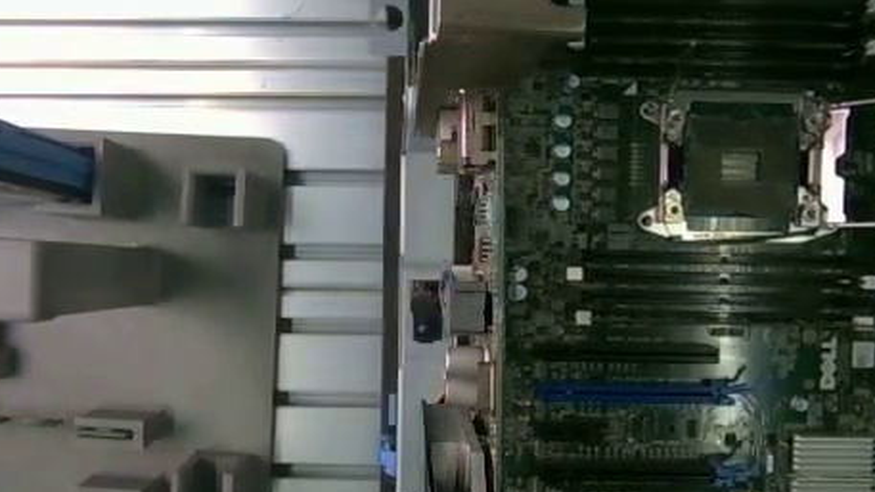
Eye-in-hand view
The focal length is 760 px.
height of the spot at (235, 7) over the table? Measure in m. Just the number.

0.000

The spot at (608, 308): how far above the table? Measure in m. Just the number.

0.018

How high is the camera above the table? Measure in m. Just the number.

0.404

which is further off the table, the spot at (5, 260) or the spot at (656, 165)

spot at (5, 260)

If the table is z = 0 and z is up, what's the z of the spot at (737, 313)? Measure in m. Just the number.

0.016

